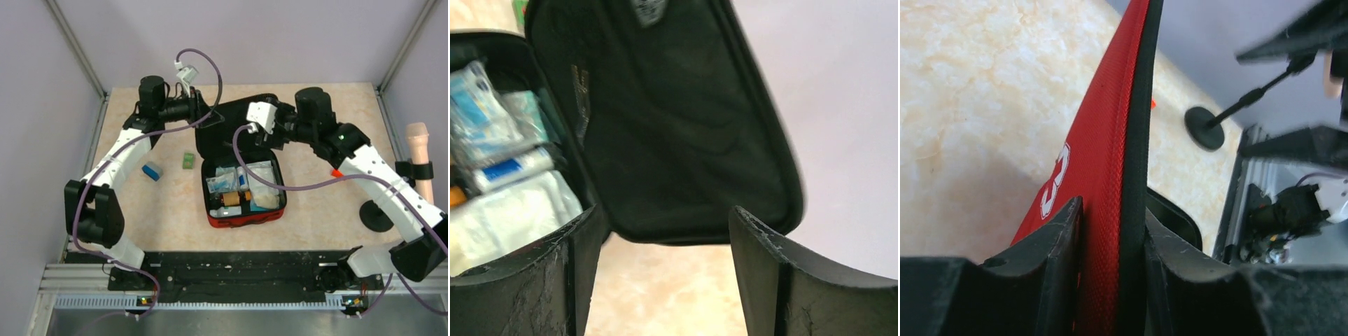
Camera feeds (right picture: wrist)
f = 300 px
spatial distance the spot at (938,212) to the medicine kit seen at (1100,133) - 29.9 cm
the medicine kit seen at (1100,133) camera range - 13.5 cm
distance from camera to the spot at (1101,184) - 11.6 cm
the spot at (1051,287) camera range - 7.0 cm
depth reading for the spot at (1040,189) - 41.5 cm
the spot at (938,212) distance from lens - 33.9 cm
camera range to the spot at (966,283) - 3.5 cm
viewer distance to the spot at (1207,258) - 7.9 cm
